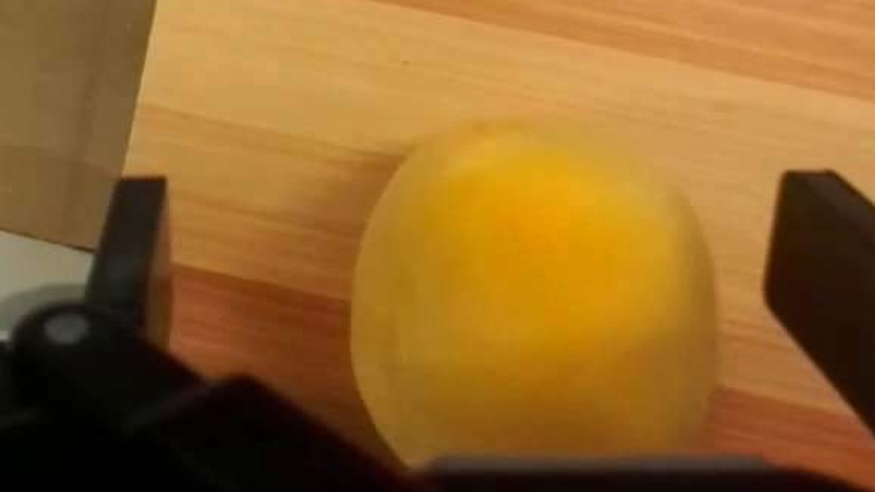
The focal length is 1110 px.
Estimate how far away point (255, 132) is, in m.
0.231
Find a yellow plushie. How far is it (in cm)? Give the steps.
Pixel: (530, 276)
Opposite edges: (354, 298), (712, 282)
Size in pixels = √((712 − 354)² + (298 − 282)²) = 358 px
Physical size ≈ 5.9 cm
Distance from the camera = focal length × physical size ÷ size in pixels = 1110 × 5.9 ÷ 358 = 18.3 cm
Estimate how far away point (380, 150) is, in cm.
22.9
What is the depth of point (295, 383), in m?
0.231
